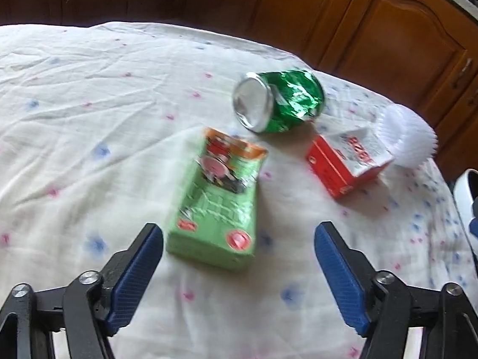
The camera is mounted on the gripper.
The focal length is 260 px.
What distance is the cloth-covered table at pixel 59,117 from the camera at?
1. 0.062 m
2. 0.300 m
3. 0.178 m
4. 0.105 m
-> 3.
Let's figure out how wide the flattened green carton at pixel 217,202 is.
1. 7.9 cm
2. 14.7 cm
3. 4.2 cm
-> 3.
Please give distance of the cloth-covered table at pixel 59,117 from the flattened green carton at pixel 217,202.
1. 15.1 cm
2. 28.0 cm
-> 1.
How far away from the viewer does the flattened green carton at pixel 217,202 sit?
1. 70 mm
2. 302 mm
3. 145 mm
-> 3.
